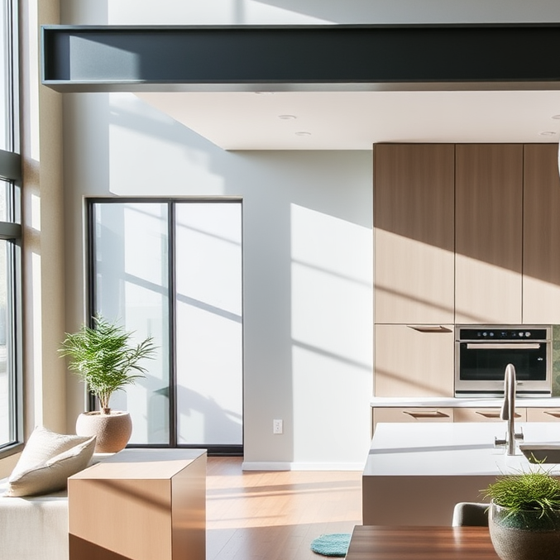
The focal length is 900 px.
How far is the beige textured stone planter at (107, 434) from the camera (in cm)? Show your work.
Edges: (75, 431), (132, 431)
Actual size ≈ 32.3 cm
Size in the image = 132 - 75 = 57 px
Distance from the camera = focal length * actual size / size in the image = 900 * 32.3 / 57 = 510.0 cm
